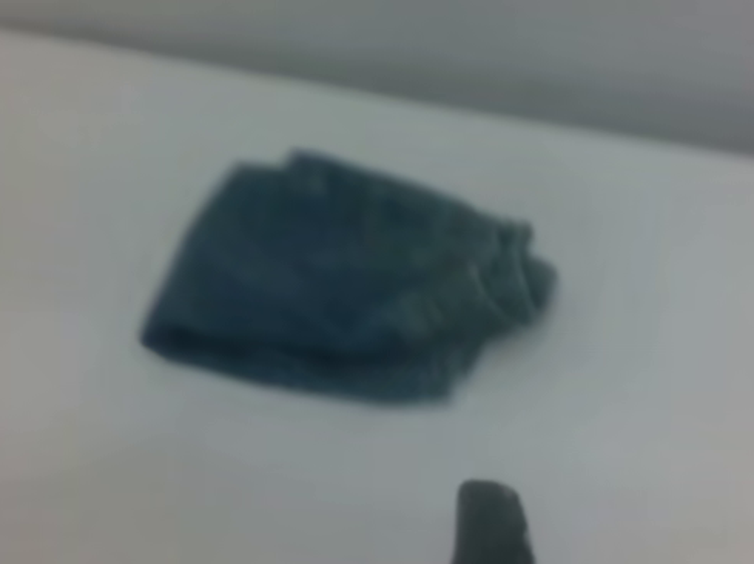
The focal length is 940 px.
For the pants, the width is 25.5 centimeters.
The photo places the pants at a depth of 70.1 centimeters.
